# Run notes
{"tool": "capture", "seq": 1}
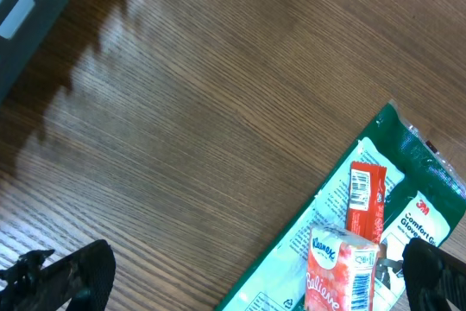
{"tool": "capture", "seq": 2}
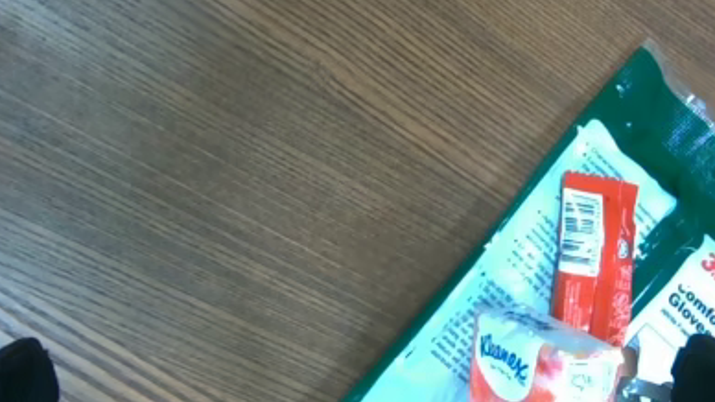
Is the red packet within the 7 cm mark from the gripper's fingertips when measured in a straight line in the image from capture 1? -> no
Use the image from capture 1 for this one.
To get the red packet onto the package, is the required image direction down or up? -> down
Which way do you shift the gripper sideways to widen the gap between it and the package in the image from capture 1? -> left
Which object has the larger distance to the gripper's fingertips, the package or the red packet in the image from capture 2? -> the red packet
